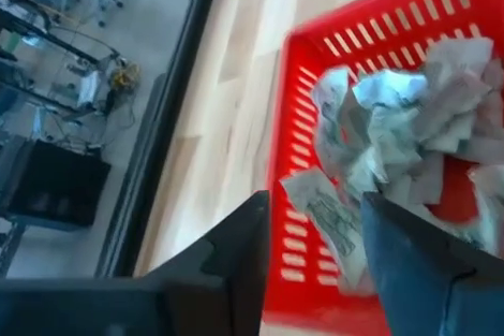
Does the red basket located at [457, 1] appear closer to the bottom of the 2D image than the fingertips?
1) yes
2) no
2) no
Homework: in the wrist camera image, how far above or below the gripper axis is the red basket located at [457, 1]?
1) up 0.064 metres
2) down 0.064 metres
1) up 0.064 metres
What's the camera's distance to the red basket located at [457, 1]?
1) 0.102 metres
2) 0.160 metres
2) 0.160 metres
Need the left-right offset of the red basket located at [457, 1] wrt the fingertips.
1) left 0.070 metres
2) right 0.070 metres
2) right 0.070 metres
